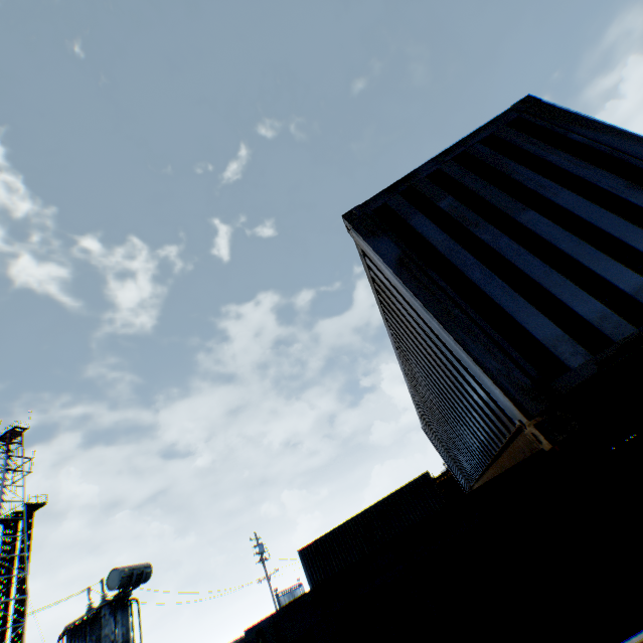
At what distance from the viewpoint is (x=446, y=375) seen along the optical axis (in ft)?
13.2

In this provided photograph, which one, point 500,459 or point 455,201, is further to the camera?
point 500,459

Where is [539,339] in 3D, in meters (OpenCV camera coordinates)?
(1.67, 0.14, 2.47)

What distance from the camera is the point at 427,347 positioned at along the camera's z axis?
4042mm

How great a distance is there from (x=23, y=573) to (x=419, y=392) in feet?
164

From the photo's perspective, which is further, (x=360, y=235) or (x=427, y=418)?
(x=427, y=418)

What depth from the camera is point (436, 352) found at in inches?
152

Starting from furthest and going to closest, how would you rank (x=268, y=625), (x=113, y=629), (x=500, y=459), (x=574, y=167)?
1. (x=113, y=629)
2. (x=500, y=459)
3. (x=574, y=167)
4. (x=268, y=625)

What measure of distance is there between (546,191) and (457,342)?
181 centimetres

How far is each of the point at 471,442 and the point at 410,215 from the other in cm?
376

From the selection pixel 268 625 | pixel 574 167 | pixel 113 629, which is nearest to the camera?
pixel 268 625

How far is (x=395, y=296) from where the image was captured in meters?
4.07

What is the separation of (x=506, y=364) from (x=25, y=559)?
54.9 meters

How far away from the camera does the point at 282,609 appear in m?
2.35

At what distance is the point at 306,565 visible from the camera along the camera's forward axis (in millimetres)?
25009

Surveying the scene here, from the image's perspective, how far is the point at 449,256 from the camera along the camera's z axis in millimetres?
3106

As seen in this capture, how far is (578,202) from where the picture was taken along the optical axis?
293 cm

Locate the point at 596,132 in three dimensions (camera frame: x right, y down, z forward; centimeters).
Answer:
(273, -188, 321)

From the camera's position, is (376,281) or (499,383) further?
(376,281)

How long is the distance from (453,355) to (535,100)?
3.14 metres

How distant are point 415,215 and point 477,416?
7.81 ft

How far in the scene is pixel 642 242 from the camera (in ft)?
8.44

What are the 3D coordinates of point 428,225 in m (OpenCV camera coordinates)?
(1.11, -1.00, 3.37)
